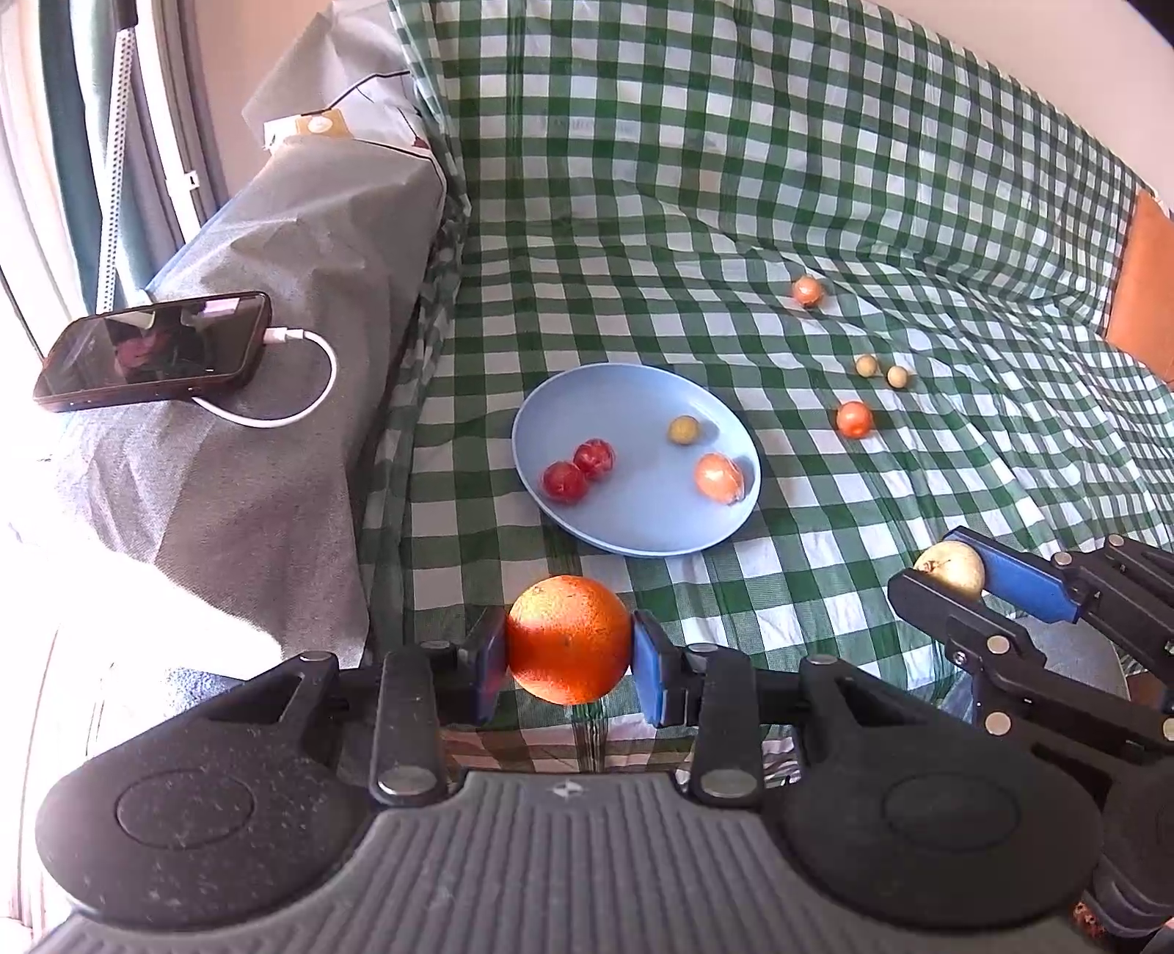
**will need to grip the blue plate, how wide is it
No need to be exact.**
19 cm

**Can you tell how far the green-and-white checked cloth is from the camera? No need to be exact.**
62 cm

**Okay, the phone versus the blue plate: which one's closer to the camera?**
the phone

